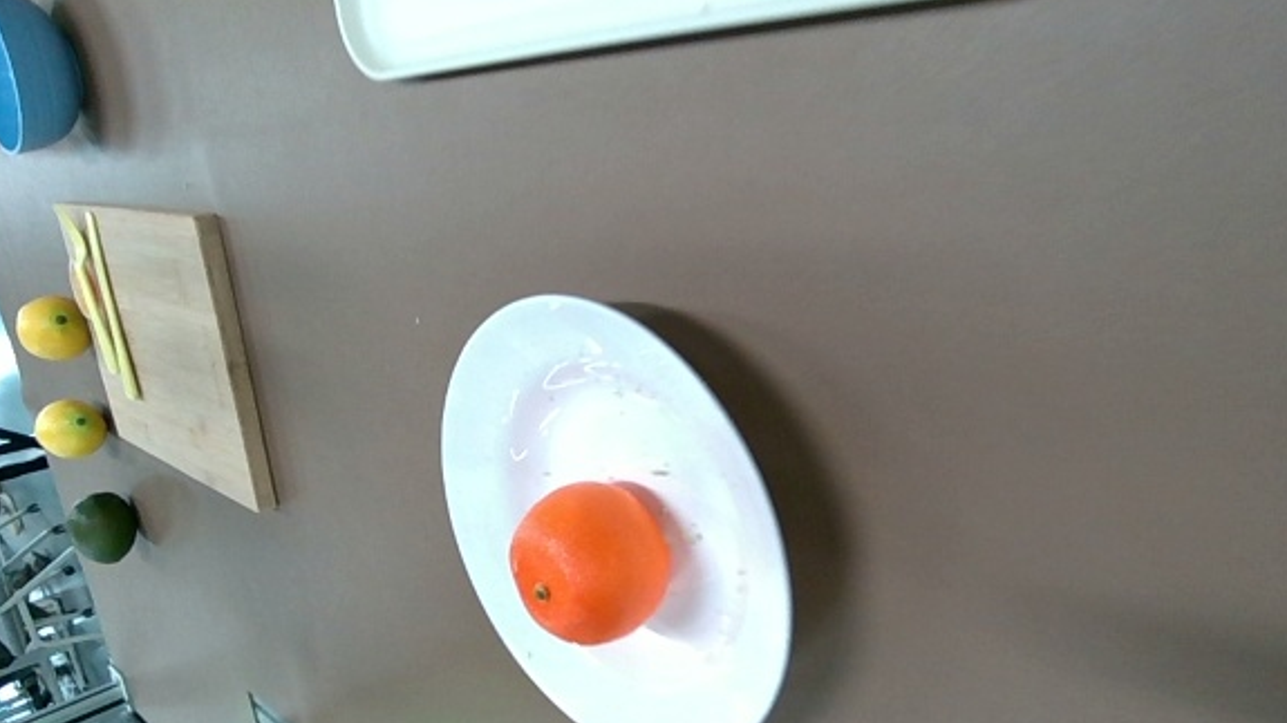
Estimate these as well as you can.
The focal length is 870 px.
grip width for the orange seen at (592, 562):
8 cm
